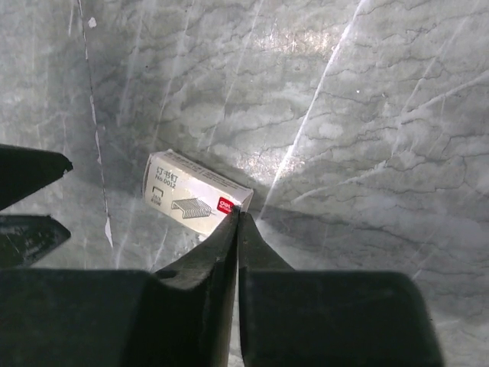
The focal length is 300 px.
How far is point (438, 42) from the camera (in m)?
0.106
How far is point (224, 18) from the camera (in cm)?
13.9
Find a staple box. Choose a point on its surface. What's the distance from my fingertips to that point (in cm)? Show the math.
Where the fingertips would meet: at (239, 219), depth ≈ 14.9 cm
Staple box: at (180, 189), depth ≈ 15.5 cm
Ahead = object depth - fingertip depth = 15.5 - 14.9 = 0.6 cm
Right of the fingertips ≈ -3.0 cm
Down from the fingertips ≈ -1.5 cm
Straight-line distance = √(ahead² + right² + down²) = √(0.6² + (-3.0)² + (-1.5)²) = 3.4 cm
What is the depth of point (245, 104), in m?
0.146
